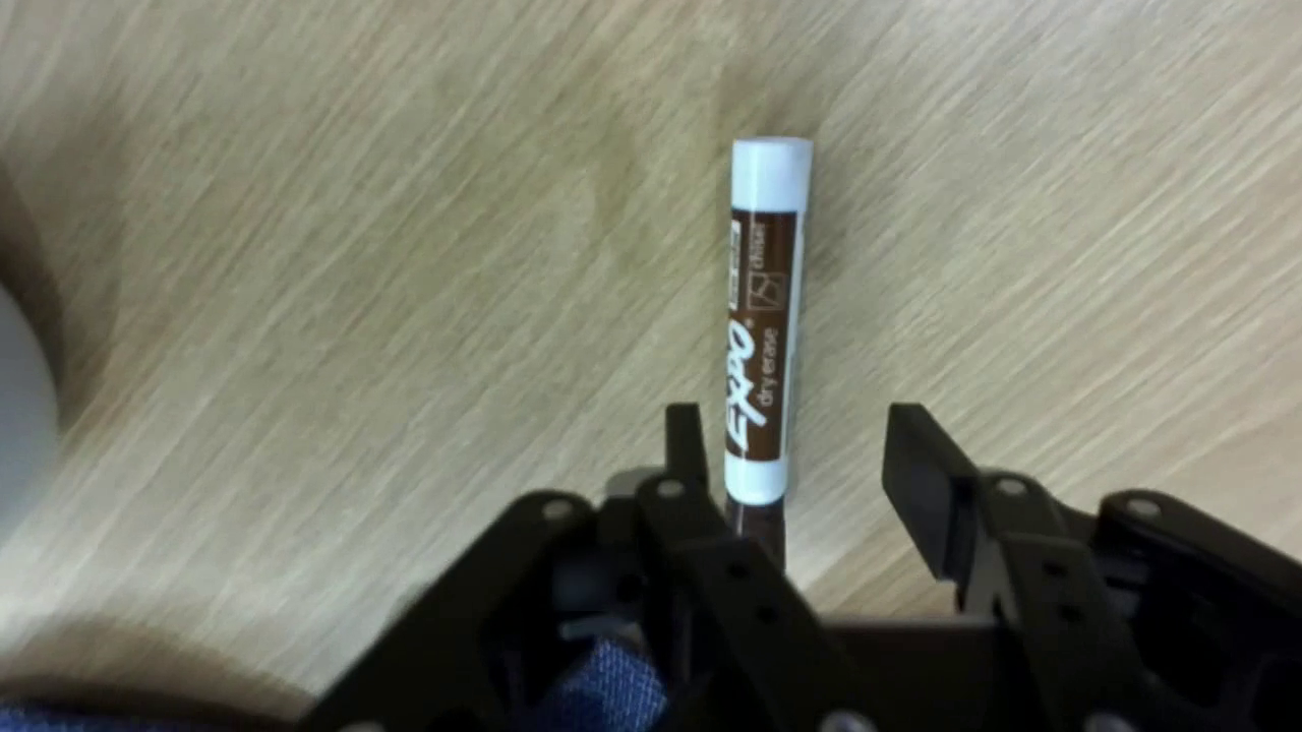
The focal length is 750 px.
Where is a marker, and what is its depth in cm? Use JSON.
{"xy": [770, 159], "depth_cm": 17.0}
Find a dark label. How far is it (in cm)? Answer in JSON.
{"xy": [761, 250], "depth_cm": 17.9}
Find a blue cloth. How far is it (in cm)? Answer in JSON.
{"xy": [607, 699], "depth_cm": 23.9}
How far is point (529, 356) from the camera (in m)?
0.204
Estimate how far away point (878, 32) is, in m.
0.172
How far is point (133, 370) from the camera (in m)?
0.205
